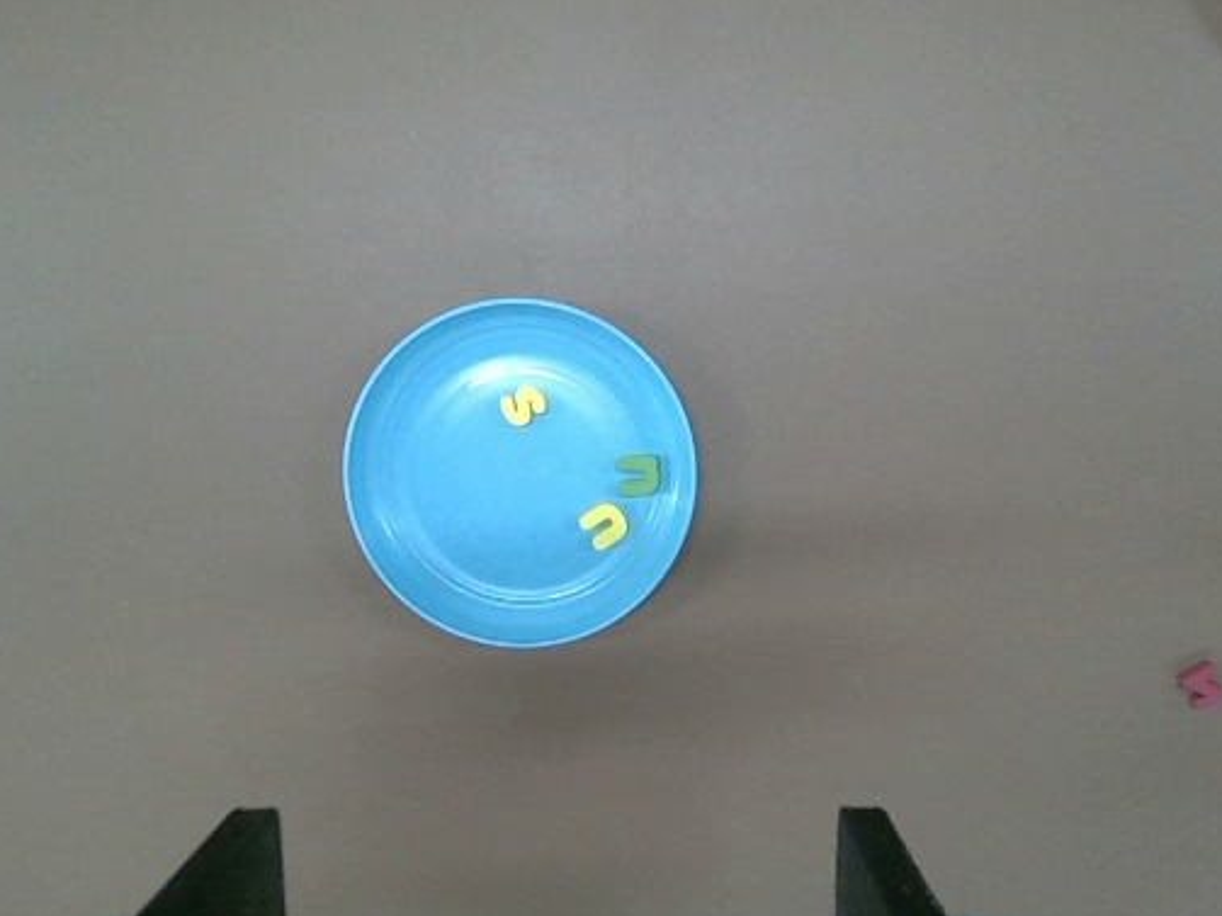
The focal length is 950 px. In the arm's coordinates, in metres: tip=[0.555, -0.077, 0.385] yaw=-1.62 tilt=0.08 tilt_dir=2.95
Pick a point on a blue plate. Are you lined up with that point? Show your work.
Blue plate: at (521, 448)
Spot straight below the gripper: (611, 471)
Error right in the image ≈ -0.052 m
Error up in the image ≈ 0.014 m
Image right, in the arm's axes = (cos(yaw), sin(yaw)) = (cos(-1.62), sin(-1.62)) = (-0.049, -0.999)
Image up, in the arm's axes = (-sin(yaw), cos(yaw)) = (0.999, -0.049)
Move = error right × image right + error up × image up = -0.052 × (-0.049, -0.999) + 0.014 × (0.999, -0.049) = (0.017, 0.051) m
New position = tip + move = (0.555, -0.077) + (0.017, 0.051) = (0.572, -0.026) m
Distance to move = √(0.017² + 0.051²) = 0.054 m
Lined up (within 0.02 m)? 0.054 ≥ 0.02, so no
